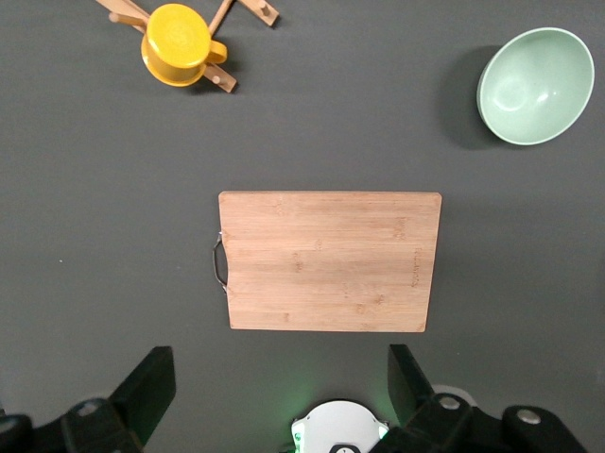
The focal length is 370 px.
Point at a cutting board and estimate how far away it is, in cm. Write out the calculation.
Pixel: (331, 260)
Opposite edges: (226, 262), (434, 262)
Apparent size = 434 - 226 = 208 px
Physical size ~ 32.8 cm
Distance = focal length * physical size / apparent size = 370 * 32.8 / 208 = 58.3 cm
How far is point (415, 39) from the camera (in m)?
0.48
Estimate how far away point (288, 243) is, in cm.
57.1
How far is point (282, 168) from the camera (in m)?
0.54
